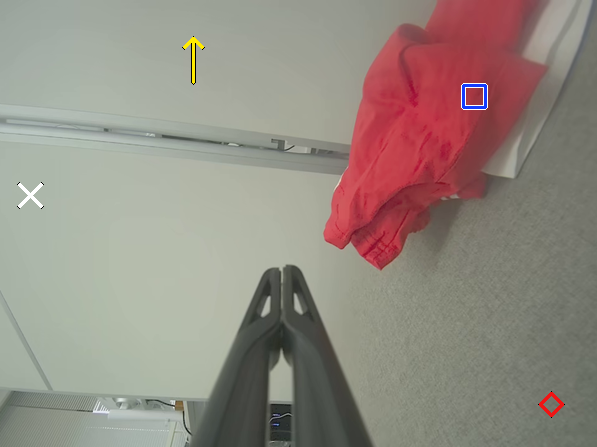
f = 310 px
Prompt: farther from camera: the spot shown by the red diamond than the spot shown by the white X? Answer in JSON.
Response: {"value": false}

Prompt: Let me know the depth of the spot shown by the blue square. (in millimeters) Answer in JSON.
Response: {"value_mm": 185}

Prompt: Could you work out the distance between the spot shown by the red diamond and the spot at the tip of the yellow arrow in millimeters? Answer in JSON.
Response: {"value_mm": 705}

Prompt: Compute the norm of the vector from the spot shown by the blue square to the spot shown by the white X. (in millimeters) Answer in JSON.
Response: {"value_mm": 922}

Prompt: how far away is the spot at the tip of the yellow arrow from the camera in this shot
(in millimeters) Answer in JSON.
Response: {"value_mm": 592}

